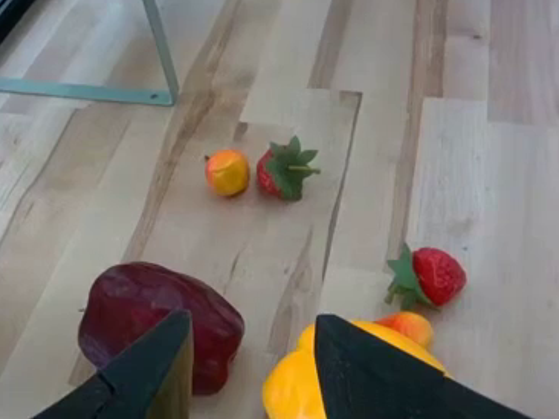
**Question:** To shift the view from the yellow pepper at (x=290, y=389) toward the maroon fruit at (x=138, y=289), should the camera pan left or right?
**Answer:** Left.

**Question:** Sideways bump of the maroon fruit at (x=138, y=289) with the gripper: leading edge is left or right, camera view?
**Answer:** Left.

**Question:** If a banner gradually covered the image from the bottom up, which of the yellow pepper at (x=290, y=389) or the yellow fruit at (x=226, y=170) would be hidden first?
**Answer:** The yellow pepper.

